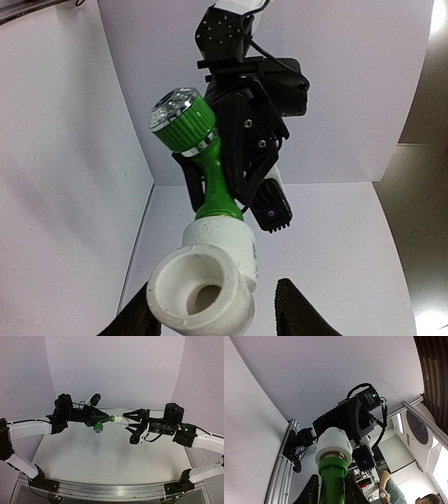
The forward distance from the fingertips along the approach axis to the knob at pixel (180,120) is 7.1 cm.
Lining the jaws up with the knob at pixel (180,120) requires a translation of 2.4 cm to the left and 5.3 cm up.
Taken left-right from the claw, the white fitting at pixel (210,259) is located 0.5 cm to the left.
